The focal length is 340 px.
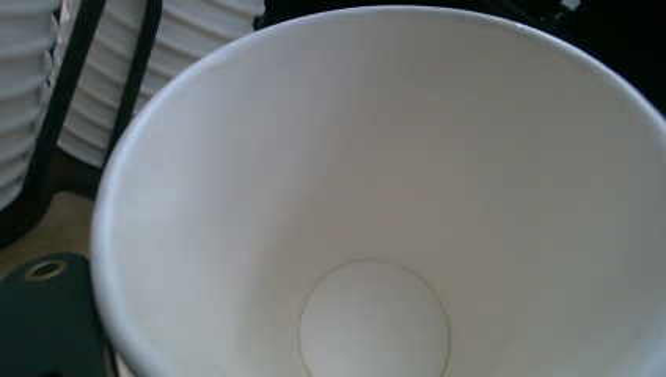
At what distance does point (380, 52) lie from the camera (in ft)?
0.319

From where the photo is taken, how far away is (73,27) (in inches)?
4.97

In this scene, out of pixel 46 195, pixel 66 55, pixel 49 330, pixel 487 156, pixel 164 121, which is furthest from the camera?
pixel 46 195

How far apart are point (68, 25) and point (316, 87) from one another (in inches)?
4.27

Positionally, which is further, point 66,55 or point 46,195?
point 46,195

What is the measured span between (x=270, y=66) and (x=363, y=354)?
0.107m

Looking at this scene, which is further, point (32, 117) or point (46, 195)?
point (46, 195)

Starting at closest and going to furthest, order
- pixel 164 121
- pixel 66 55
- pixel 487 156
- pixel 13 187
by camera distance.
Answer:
pixel 164 121
pixel 487 156
pixel 66 55
pixel 13 187

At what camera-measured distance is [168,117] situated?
0.078 m

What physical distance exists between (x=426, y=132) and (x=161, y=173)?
0.250 feet

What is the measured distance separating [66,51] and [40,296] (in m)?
0.113

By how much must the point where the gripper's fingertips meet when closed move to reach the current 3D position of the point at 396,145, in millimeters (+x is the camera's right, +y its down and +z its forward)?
(11, -16, 2)

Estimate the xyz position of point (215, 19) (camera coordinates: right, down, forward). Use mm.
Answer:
(-57, -83, 166)

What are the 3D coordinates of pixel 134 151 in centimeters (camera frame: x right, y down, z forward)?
(-4.1, -0.8, 7.0)

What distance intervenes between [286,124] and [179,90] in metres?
0.032

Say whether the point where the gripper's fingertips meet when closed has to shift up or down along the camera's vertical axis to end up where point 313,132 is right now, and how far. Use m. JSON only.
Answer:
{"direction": "up", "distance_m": 0.019}

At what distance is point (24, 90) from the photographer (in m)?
0.124

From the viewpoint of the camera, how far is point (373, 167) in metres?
0.121

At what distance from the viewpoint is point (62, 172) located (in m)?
0.182

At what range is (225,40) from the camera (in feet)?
0.582

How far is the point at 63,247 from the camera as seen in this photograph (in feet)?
0.544

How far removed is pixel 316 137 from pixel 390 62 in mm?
31

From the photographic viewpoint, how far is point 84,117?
17.8 cm

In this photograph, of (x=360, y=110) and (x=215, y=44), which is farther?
(x=215, y=44)

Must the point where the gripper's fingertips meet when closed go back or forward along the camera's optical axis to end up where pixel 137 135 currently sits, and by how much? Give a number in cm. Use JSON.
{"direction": "back", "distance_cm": 4.0}

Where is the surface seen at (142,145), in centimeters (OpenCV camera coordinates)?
(-4.0, -0.9, 7.1)

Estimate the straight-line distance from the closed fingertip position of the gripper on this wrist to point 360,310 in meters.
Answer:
0.057
